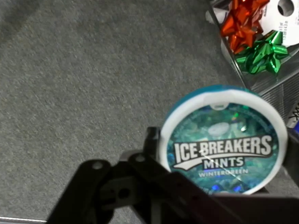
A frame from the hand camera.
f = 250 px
Q: Which of the round mint tin at <223, 124> and the green bow at <266, 53> is the camera farther from? Tell me briefly.
A: Farther: the green bow
Q: Is the green bow at <266, 53>'s width under 20 mm?
A: No
